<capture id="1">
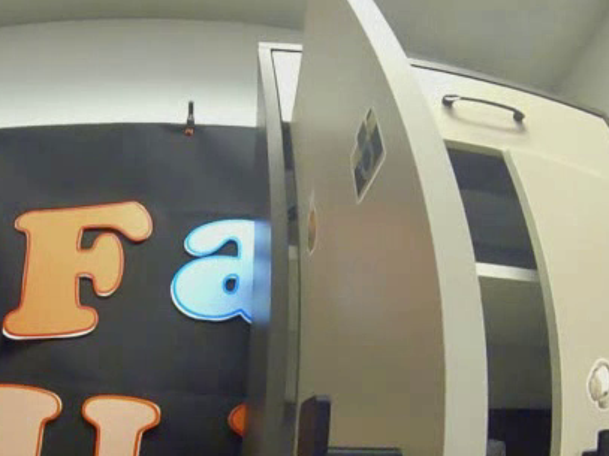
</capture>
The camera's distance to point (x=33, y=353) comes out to 70.9 cm.
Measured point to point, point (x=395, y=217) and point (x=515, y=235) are 57.0 cm apart.
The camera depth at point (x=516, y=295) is 49.6 cm.
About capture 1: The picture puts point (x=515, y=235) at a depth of 70.5 cm.
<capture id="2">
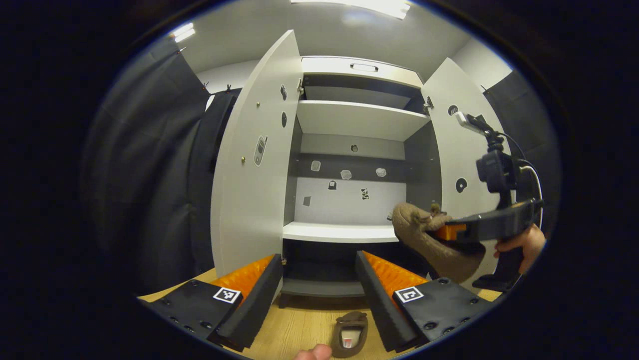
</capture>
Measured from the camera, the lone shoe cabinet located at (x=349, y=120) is 63.8 cm away.
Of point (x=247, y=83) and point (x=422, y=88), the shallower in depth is point (x=247, y=83).
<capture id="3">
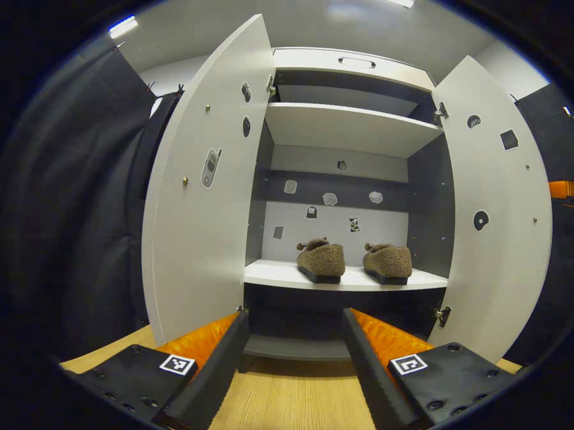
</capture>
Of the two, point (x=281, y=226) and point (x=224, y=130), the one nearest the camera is point (x=224, y=130).
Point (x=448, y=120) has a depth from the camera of 38.9 cm.
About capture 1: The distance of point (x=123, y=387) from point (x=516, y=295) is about 63.6 cm.
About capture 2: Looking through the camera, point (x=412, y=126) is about 58.2 cm away.
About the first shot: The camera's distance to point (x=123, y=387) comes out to 72.4 cm.
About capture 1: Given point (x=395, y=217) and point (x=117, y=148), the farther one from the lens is point (x=117, y=148).
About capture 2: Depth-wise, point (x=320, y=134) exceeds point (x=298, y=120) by 12.1 cm.
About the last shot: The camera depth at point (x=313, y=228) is 70.9 cm.
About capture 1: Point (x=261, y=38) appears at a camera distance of 182.9 cm.
